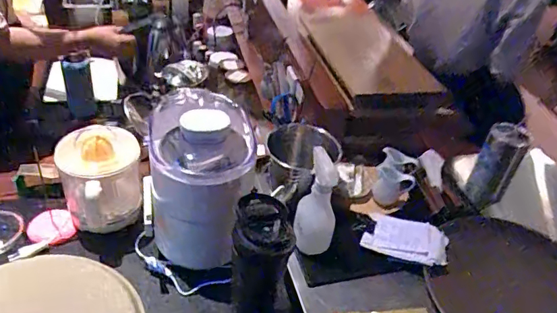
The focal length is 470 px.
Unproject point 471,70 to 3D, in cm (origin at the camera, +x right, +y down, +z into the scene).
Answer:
(49.1, -21.9, 118.9)

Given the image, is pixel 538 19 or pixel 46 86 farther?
pixel 46 86

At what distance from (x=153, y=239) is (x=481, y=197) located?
745 millimetres

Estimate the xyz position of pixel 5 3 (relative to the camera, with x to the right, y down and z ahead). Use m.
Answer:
(-0.677, -0.380, 1.157)

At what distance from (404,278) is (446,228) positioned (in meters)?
0.15

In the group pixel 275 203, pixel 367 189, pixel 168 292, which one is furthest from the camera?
pixel 367 189

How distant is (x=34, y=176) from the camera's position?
0.93 m

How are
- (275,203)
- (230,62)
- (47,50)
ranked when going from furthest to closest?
(230,62) → (47,50) → (275,203)

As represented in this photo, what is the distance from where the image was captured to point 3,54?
4.236 ft

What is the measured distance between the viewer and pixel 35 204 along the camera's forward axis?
953 millimetres

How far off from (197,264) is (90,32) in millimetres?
780

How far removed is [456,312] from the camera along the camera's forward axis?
0.82 m

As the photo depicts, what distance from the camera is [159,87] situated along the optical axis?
121.8 cm

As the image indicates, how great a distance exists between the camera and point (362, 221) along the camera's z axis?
972mm

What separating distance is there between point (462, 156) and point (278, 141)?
570 mm

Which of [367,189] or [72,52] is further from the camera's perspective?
[72,52]

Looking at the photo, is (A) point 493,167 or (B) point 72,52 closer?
(A) point 493,167

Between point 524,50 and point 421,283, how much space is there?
693mm

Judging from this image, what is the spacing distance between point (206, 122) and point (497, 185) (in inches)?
28.13

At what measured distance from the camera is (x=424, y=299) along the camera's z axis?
84.2cm

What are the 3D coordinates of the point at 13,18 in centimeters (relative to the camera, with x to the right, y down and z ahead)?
(-68.4, -35.5, 120.5)

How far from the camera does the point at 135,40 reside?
4.601 ft

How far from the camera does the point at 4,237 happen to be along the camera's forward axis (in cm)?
87.0
